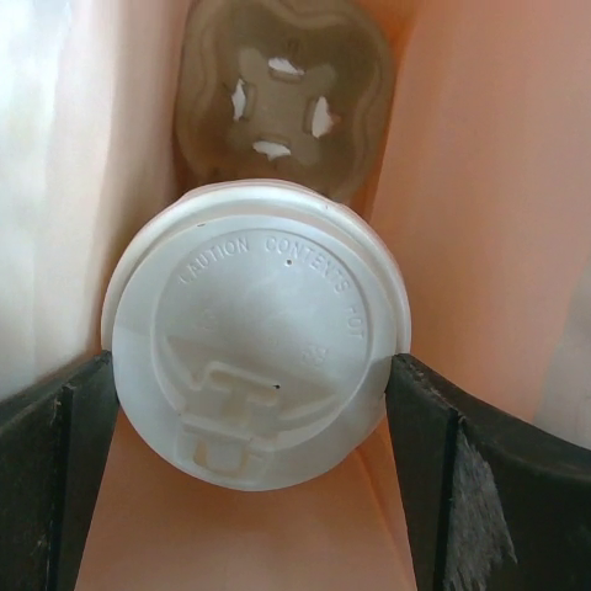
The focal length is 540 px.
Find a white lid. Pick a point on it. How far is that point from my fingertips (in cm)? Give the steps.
Where the fingertips would meet: pixel (250, 364), depth: about 14.9 cm
White lid: pixel (254, 323), depth: about 13.9 cm
Forward = object depth - fingertip depth = 13.9 - 14.9 = -1.0 cm
Right of the fingertips: about 0.1 cm
Down from the fingertips: about -1.2 cm
Distance = sqrt(forward^2 + right^2 + down^2) = sqrt((-1.0)^2 + 0.1^2 + (-1.2)^2) = 1.6 cm
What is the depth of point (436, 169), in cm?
18.7
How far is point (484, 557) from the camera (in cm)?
8.1
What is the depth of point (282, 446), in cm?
14.6
